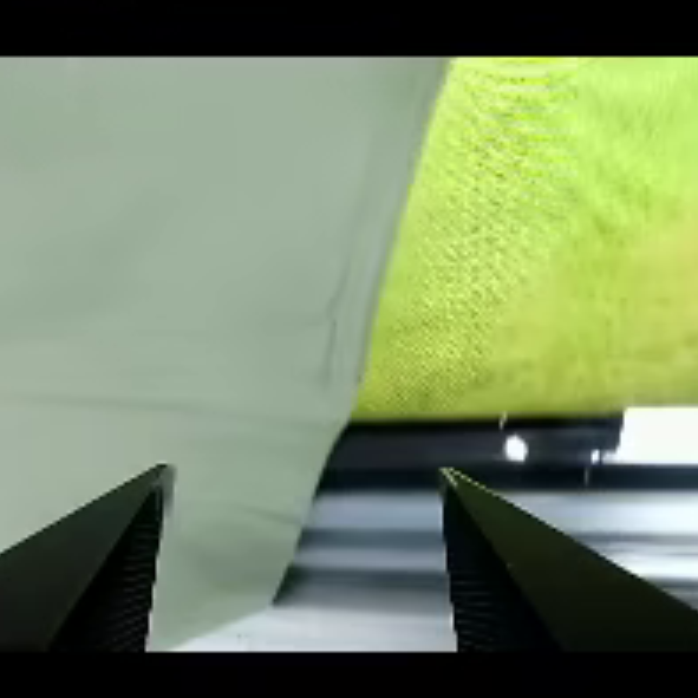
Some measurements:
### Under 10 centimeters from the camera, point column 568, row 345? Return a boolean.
False

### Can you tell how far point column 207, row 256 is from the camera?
29.4 centimeters or so.

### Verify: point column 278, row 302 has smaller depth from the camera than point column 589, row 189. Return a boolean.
False

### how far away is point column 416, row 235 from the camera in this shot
It's roughly 27.0 centimeters from the lens.

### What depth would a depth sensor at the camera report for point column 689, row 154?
That's 24.1 centimeters.

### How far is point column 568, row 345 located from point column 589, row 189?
That's roughly 5.0 centimeters.

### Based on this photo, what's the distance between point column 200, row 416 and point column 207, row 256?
Somewhere around 6.6 centimeters.

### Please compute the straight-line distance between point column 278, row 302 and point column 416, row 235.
It's about 5.7 centimeters.

